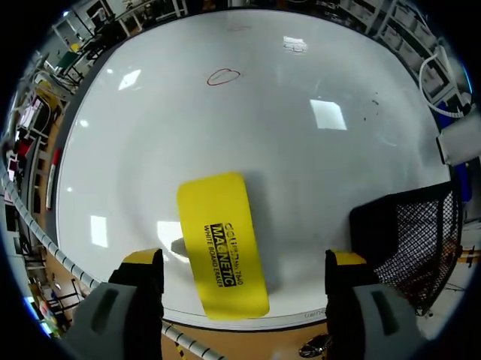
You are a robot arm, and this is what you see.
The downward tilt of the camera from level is 78°.
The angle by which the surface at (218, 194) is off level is 1°.
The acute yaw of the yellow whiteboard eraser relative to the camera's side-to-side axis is 79°.
